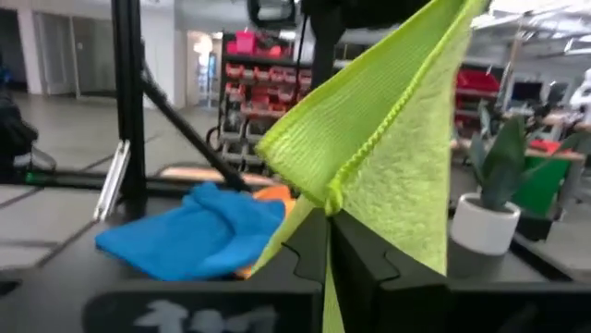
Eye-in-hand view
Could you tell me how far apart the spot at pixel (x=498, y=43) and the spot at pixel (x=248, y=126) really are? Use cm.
406.0 cm or so.

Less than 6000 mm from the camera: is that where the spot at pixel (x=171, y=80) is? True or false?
True

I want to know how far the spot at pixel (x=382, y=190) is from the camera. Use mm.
It's 124 mm away.

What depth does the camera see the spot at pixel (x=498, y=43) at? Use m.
It's roughly 4.190 m from the lens.

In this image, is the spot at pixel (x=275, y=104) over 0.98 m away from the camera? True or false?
True

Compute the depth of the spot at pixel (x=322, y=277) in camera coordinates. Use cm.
Looks like 6.0 cm.

